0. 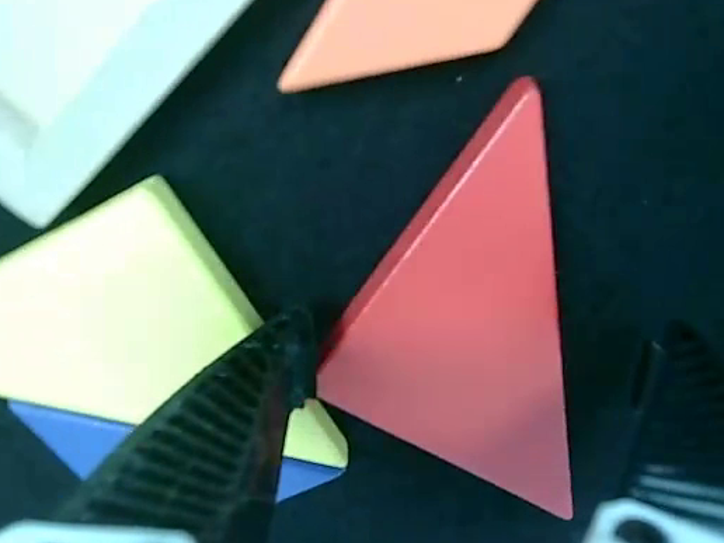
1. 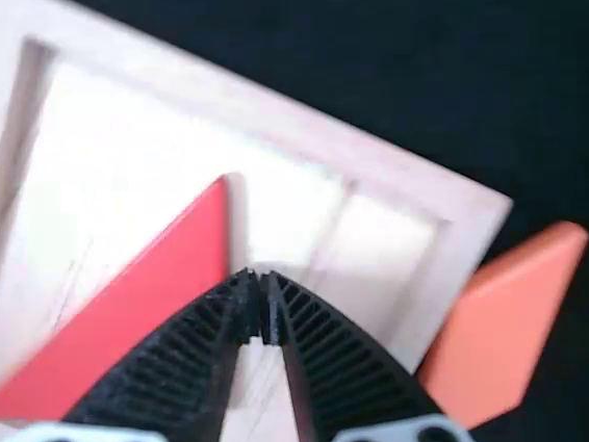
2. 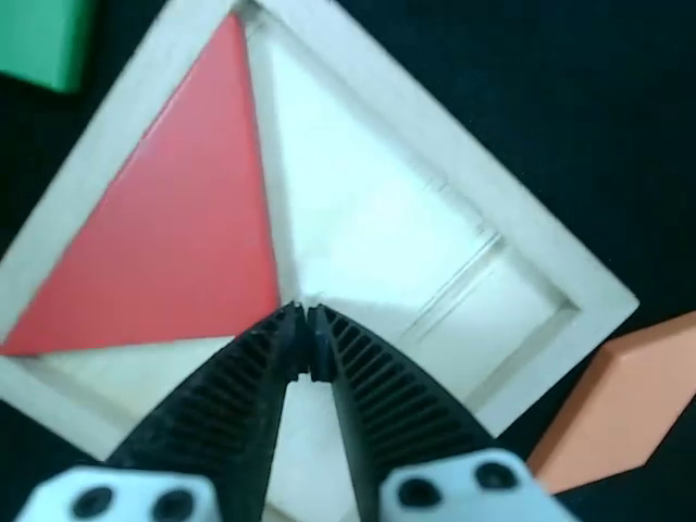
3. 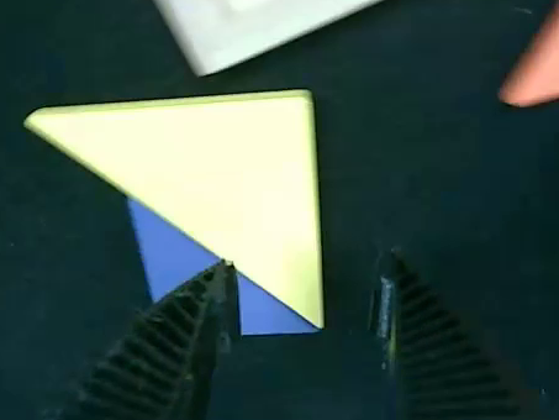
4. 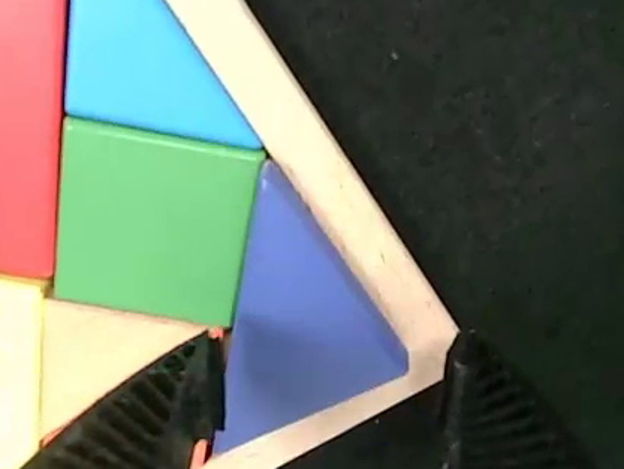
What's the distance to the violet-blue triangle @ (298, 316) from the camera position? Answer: approximately 5.4 in
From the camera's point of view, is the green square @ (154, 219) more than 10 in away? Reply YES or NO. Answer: NO
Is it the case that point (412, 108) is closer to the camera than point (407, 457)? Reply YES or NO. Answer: YES
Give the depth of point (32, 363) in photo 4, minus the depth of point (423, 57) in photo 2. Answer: 1.1 in
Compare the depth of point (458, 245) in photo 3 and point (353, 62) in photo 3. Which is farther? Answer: point (458, 245) in photo 3
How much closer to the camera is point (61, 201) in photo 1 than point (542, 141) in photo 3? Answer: 1.0 in
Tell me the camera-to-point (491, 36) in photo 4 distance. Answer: approximately 5.1 in
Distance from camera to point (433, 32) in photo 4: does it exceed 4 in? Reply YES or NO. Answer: YES
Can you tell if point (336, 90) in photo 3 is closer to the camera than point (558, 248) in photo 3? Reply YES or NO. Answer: YES
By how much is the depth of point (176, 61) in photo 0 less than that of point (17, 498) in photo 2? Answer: 1.9 in
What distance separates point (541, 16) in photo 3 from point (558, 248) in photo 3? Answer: approximately 2.7 in
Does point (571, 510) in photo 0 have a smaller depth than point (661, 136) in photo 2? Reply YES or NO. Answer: NO
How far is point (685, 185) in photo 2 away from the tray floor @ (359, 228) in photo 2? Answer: approximately 3.2 in
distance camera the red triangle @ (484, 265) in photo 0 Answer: approximately 4.7 in
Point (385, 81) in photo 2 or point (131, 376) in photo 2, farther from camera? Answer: point (131, 376) in photo 2
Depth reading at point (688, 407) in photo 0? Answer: approximately 3.7 in
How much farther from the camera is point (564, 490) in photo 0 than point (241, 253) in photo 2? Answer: 1.1 in
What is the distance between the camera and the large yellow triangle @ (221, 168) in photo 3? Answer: approximately 5.7 in
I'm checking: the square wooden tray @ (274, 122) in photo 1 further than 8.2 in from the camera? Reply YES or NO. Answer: NO
